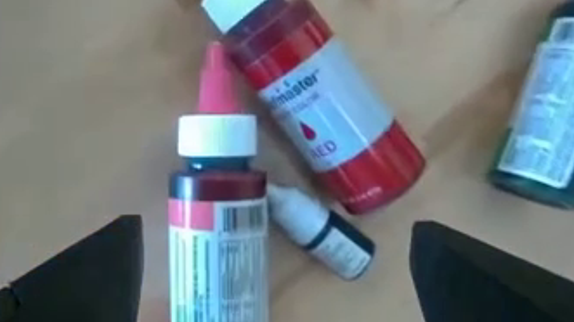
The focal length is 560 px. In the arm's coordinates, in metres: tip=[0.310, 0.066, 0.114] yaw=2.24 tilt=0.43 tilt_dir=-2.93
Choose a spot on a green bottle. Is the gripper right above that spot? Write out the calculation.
Green bottle: pixel (571, 87)
Where the gripper would land: (216, 209)
Gap right in the image ~ 0.130 m
Gap up in the image ~ 0.042 m
Image right, in the arm's axes = (cos(yaw), sin(yaw)) = (cos(2.24), sin(2.24)) = (-0.620, 0.784)
Image up, in the arm's axes = (-sin(yaw), cos(yaw)) = (-0.784, -0.620)
Move = gap right * image right + gap up * image up = 0.130 * (-0.620, 0.784) + 0.042 * (-0.784, -0.620) = (-0.114, 0.076) m
Goal = tip + move = (0.310, 0.066) + (-0.114, 0.076) = (0.196, 0.142) m
Length of the move = sqrt((-0.114)**2 + 0.076**2) = 0.137 m
Lined up (within 0.02 m)? 0.137 >= 0.02, so no
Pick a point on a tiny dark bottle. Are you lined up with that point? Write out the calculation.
Tiny dark bottle: pixel (328, 239)
Where the gripper would land: (216, 209)
Gap right in the image ~ 0.043 m
Gap up in the image ~ -0.013 m
Image right, in the arm's axes = (cos(yaw), sin(yaw)) = (cos(2.24), sin(2.24)) = (-0.620, 0.784)
Image up, in the arm's axes = (-sin(yaw), cos(yaw)) = (-0.784, -0.620)
Move = gap right * image right + gap up * image up = 0.043 * (-0.620, 0.784) + (-0.013) * (-0.784, -0.620) = (-0.016, 0.042) m
Goal = tip + move = (0.310, 0.066) + (-0.016, 0.042) = (0.294, 0.108) m
Length of the move = sqrt((-0.016)**2 + 0.042**2) = 0.045 m
Lined up (within 0.02 m)? 0.045 >= 0.02, so no
